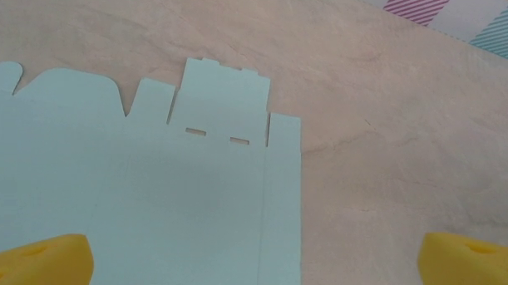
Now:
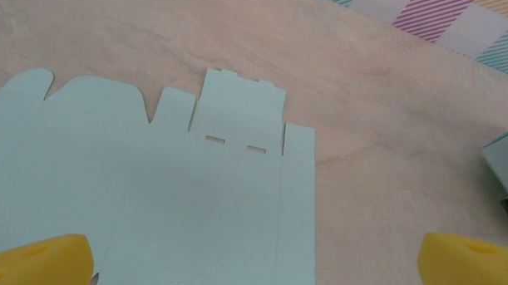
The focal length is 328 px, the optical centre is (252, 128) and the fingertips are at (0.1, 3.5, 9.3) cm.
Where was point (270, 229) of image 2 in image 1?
[254, 224]
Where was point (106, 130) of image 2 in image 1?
[79, 124]
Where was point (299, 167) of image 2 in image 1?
[285, 158]
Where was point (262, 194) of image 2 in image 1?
[245, 188]
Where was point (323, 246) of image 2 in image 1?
[309, 239]
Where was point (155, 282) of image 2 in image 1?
[131, 283]
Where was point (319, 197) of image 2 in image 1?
[306, 189]
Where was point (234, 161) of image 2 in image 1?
[215, 154]
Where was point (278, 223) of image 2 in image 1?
[262, 218]
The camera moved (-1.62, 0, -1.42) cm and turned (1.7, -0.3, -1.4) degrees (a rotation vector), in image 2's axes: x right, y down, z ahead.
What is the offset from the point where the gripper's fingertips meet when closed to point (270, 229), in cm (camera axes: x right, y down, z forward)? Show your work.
In image 1: (254, 224)
Lens distortion: small
Without the rotation = (254, 224) rotated by (-1.7, 0.3, 1.4) degrees = (253, 235)
Shift in x = 253 - 270 = -17 px
Pixels from centre = 253 - 252 = 1 px
Depth = (focal length · move right - pixels from centre · move ahead) / shift = (328 · (-1.62) - 1 · (-1.42)) / (-17) = (-531.36 - (-1.42)) / (-17) = -529.94 / (-17) = 31.2 cm
Right of the camera = (x - centre x) · depth / focal length = (270 - 252) · 31.2 / 328 = 1.7 cm
Down from the camera = (y - centre y) · depth / focal length = (229 - 128) · 31.2 / 328 = 9.6 cm
Offset = (right, down, depth) - fingertips = (1.7, 9.6, 31.2) - (0.1, 3.5, 9.3) = (1.6, 6.1, 21.9) cm
Between the fingers? no
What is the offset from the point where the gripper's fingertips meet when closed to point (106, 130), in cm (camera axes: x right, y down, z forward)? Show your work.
In image 1: (79, 124)
Lens distortion: small
Without the rotation = (79, 124) rotated by (-1.7, 0.3, 1.4) degrees = (81, 130)
Shift in x = 81 - 106 = -25 px
Pixels from centre = 81 - 252 = -171 px
Depth = (focal length · move right - pixels from centre · move ahead) / shift = (328 · (-1.62) - (-171) · (-1.42)) / (-25) = (-531.36 - 242.82) / (-25) = -774.18 / (-25) = 31.0 cm
Right of the camera = (x - centre x) · depth / focal length = (106 - 252) · 31.0 / 328 = -13.8 cm
Down from the camera = (y - centre y) · depth / focal length = (130 - 128) · 31.0 / 328 = 0.2 cm
Offset = (right, down, depth) - fingertips = (-13.8, 0.2, 31.0) - (0.1, 3.5, 9.3) = (-13.9, -3.3, 21.7) cm
Between the fingers? no
